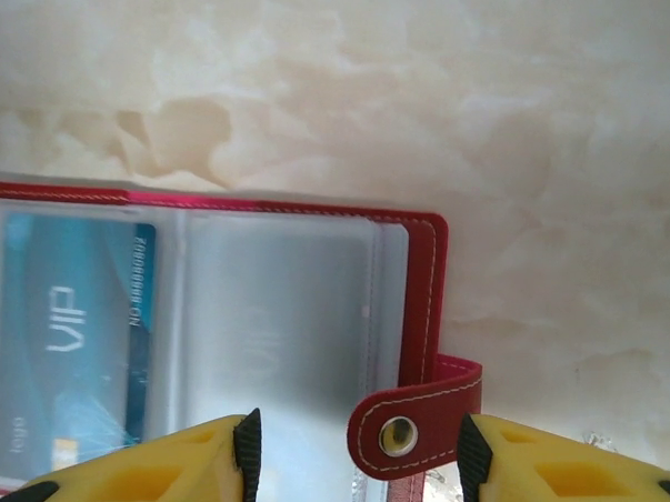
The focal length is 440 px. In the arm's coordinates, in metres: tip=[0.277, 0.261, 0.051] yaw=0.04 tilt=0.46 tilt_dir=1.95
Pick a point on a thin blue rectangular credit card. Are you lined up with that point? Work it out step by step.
Thin blue rectangular credit card: pixel (78, 274)
Going straight down, the gripper lands at: (363, 423)
Gap right in the picture ~ -0.094 m
Gap up in the picture ~ 0.033 m
Picture right, in the arm's axes = (cos(yaw), sin(yaw)) = (cos(0.04), sin(0.04)) = (0.999, 0.040)
Picture up, in the arm's axes = (-sin(yaw), cos(yaw)) = (-0.040, 0.999)
Move = gap right * picture right + gap up * picture up = -0.094 * (0.999, 0.040) + 0.033 * (-0.040, 0.999) = (-0.095, 0.029) m
New position = tip + move = (0.277, 0.261) + (-0.095, 0.029) = (0.182, 0.290) m
Length of the move = sqrt((-0.095)**2 + 0.029**2) = 0.099 m
Lined up (within 0.02 m)? 0.099 >= 0.02, so no
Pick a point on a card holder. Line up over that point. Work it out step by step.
Card holder: pixel (329, 280)
Going straight down, the gripper lands at: (363, 423)
Gap right in the picture ~ -0.014 m
Gap up in the picture ~ 0.032 m
Picture right, in the arm's axes = (cos(yaw), sin(yaw)) = (cos(0.04), sin(0.04)) = (0.999, 0.040)
Picture up, in the arm's axes = (-sin(yaw), cos(yaw)) = (-0.040, 0.999)
Move = gap right * picture right + gap up * picture up = -0.014 * (0.999, 0.040) + 0.032 * (-0.040, 0.999) = (-0.015, 0.031) m
New position = tip + move = (0.277, 0.261) + (-0.015, 0.031) = (0.262, 0.292) m
Length of the move = sqrt((-0.015)**2 + 0.031**2) = 0.034 m
Already lined up (within 0.02 m)? 0.034 >= 0.02, so no
